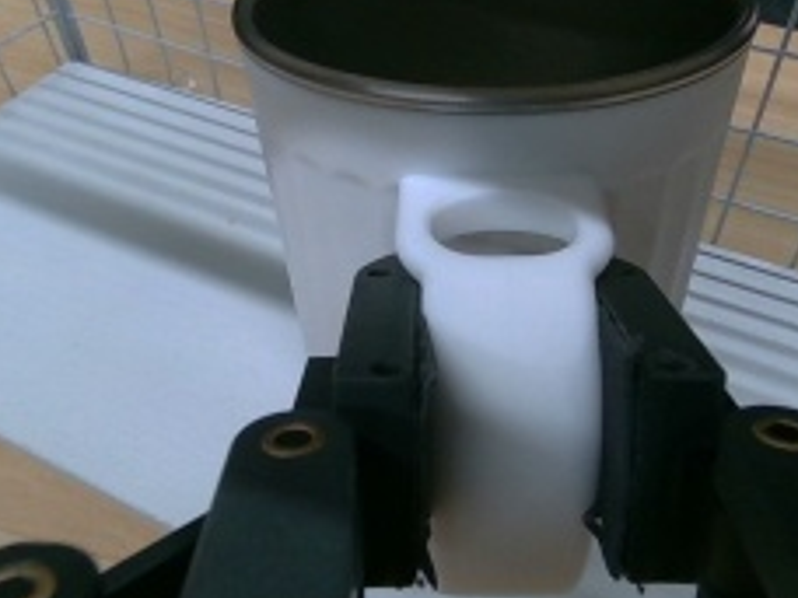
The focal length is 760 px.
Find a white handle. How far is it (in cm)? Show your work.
Location: (502, 547)
Opposite edges: (504, 183), (504, 592)
Apparent size = 592 - 183 = 409 px
Real size: about 4.7 cm
Depth = focal length * real size / apparent size = 760 * 4.7 / 409 = 8.7 cm
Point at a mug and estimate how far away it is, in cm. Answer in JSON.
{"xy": [519, 110], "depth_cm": 8.5}
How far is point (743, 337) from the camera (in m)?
0.220
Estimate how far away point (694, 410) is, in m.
0.068
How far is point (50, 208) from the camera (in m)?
0.264
